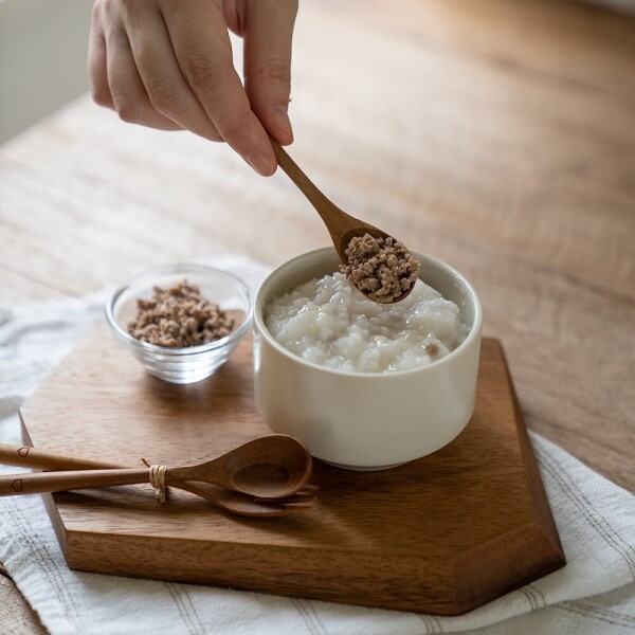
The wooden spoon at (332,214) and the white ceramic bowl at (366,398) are nine centimetres apart.
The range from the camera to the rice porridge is sixty-five centimetres.
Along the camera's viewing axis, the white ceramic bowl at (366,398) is sixty-two centimetres out.
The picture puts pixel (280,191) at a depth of ninety centimetres.
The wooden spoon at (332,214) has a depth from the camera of sixty-six centimetres.
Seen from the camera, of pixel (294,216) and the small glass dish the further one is pixel (294,216).
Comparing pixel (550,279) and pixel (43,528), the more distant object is pixel (550,279).
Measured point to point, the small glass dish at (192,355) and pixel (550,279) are twenty-three centimetres apart.
